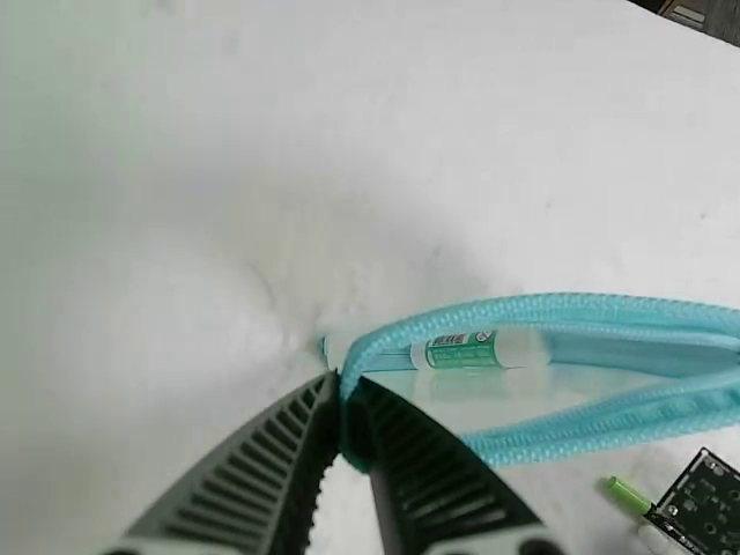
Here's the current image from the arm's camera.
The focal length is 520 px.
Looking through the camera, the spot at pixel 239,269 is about 30.0 cm away.
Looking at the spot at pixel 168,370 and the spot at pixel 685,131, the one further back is the spot at pixel 685,131.
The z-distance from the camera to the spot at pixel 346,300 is 30.0 cm.
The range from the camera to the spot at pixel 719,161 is 32.9 cm.
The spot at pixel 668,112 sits 33.2 cm from the camera.
